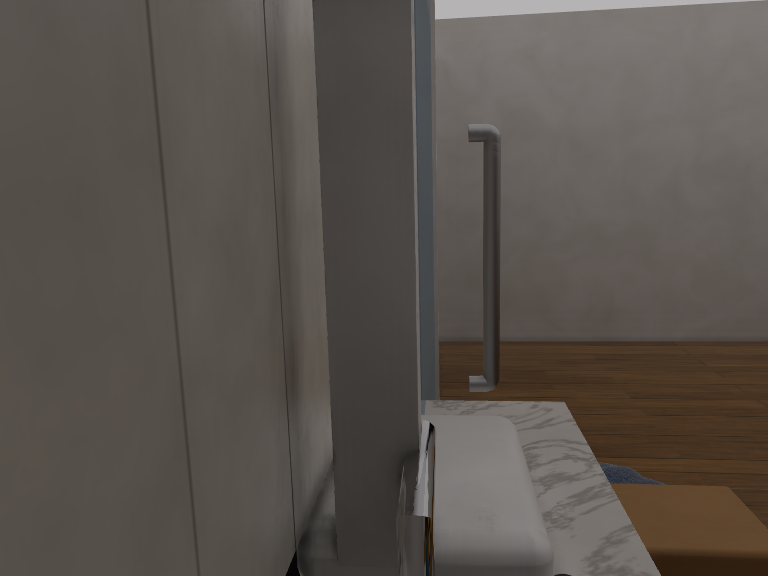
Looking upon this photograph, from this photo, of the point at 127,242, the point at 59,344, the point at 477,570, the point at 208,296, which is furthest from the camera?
the point at 477,570

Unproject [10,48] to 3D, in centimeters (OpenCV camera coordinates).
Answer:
(-18.9, -12.1, 29.4)

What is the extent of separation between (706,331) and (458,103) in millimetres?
2846

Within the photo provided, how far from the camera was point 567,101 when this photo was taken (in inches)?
185.92

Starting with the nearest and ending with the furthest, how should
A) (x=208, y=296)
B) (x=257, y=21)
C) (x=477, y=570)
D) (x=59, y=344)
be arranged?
1. (x=59, y=344)
2. (x=208, y=296)
3. (x=257, y=21)
4. (x=477, y=570)

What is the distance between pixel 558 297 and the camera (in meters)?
5.001

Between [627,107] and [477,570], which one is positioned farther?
[627,107]

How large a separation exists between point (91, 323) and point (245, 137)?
0.340m

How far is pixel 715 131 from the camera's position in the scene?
182.98 inches

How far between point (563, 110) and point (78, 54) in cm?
486.7

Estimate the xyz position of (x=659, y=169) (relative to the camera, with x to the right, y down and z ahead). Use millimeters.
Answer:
(2249, -967, 4740)

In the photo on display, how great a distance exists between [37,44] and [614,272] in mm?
5077

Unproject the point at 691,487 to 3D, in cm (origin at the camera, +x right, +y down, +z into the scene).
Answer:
(103.5, 67.1, 195.4)

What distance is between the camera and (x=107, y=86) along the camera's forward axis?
378 mm

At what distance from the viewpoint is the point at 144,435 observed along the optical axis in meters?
0.420

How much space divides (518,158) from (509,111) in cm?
38.9

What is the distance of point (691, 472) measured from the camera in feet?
8.982

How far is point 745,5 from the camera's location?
4472 millimetres

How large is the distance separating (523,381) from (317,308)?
3319 millimetres

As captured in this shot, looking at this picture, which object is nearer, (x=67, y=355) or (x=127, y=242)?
(x=67, y=355)

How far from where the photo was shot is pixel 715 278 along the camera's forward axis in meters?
4.842

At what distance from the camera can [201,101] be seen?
52.5 cm
